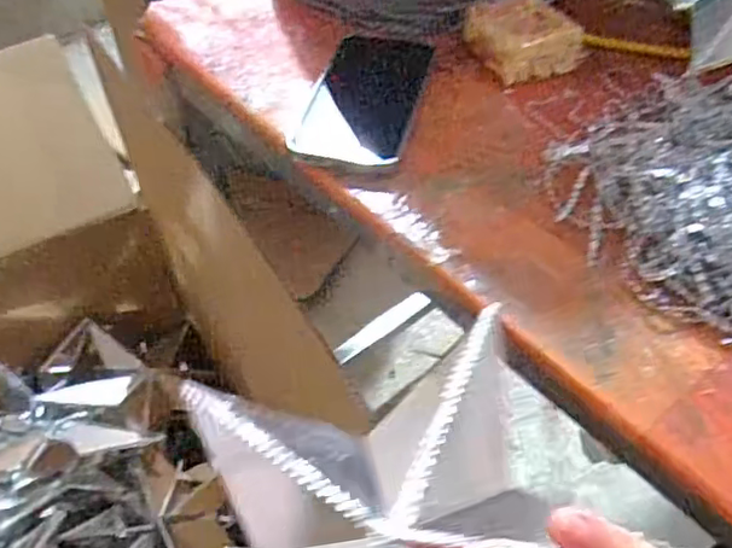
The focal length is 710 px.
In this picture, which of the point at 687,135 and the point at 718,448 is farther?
the point at 687,135

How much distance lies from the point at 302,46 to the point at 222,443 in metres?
0.35

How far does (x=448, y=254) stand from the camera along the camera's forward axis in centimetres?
42.0

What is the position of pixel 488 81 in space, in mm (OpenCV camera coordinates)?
(92, -144, 529)

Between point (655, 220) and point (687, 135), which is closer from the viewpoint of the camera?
point (655, 220)

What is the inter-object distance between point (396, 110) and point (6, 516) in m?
0.72

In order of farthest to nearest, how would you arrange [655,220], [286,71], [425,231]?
[286,71] > [425,231] > [655,220]

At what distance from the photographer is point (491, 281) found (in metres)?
0.41

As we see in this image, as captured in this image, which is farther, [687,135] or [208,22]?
[208,22]

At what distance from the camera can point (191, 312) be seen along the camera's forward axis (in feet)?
3.57

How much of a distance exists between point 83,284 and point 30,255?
3.22 inches

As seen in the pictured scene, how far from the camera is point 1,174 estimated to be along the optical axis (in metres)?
1.09

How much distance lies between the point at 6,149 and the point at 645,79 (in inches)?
37.59

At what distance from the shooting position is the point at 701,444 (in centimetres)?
33.1

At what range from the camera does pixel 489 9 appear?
556 mm

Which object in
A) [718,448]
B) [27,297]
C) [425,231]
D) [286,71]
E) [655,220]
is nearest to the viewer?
[718,448]

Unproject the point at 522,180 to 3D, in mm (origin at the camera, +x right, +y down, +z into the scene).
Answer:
(101, -60, 456)

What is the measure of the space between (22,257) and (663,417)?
0.90 meters

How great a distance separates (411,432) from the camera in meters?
0.32

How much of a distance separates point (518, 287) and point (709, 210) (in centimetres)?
10.8

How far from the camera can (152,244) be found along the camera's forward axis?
106.1 cm

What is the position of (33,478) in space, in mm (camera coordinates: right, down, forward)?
(-404, 249, 859)

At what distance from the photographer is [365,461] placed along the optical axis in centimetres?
30.7
